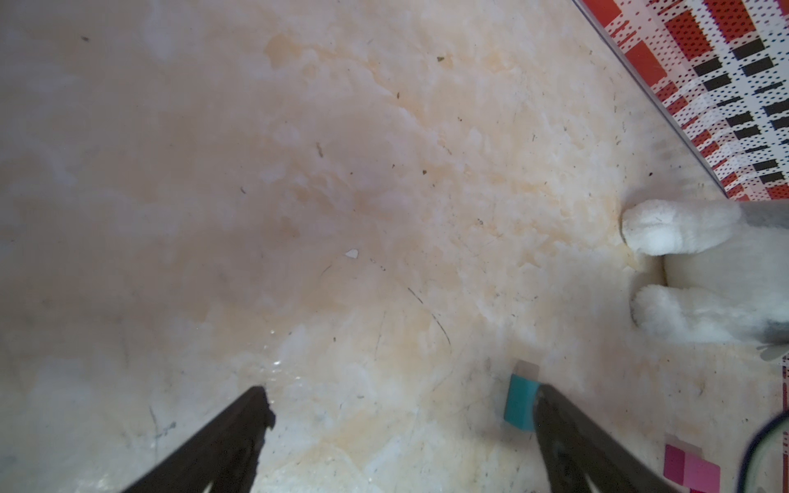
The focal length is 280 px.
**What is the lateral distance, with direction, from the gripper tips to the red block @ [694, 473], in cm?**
30.4 centimetres to the right.

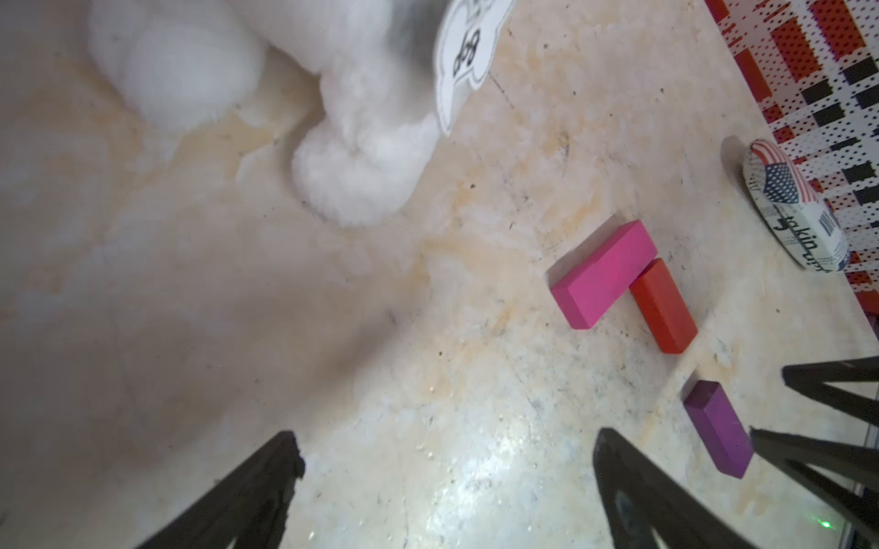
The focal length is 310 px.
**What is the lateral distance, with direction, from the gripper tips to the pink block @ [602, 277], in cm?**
10.3 centimetres to the right.

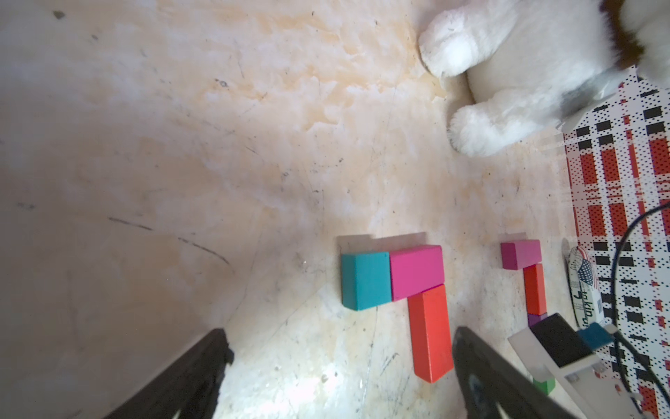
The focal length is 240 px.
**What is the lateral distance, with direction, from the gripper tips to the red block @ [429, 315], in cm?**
6.7 centimetres to the right.

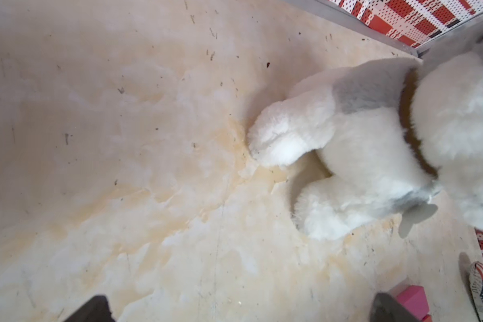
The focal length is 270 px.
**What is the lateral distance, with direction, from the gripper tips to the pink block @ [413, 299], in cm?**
20.7 centimetres to the right.

